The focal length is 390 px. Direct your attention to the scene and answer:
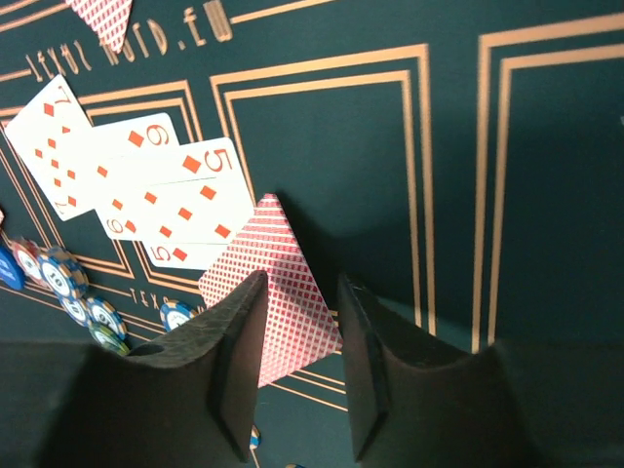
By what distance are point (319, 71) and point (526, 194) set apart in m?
0.071

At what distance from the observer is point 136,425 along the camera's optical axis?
0.154ft

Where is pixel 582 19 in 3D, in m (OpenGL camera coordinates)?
(0.061, 0.047, -0.084)

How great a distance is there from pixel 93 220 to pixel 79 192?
1.8 cm

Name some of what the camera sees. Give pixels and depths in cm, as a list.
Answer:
- single red-backed card (282,283): 15.8 cm

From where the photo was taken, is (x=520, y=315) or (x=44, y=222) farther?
(x=44, y=222)

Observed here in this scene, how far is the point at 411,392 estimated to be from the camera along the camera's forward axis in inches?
2.05

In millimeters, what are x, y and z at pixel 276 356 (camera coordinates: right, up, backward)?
(-15, -54, -169)

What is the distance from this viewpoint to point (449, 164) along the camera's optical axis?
0.371 feet

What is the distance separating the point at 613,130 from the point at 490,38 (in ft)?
0.120

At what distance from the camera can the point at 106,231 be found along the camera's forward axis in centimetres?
22.9

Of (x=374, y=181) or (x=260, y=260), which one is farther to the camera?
(x=260, y=260)

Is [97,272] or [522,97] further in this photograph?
[97,272]

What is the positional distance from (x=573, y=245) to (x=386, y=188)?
0.056 metres

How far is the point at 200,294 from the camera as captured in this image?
8.31 inches

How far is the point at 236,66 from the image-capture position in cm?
13.3

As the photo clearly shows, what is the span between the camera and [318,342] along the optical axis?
157mm

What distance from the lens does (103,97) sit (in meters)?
0.174
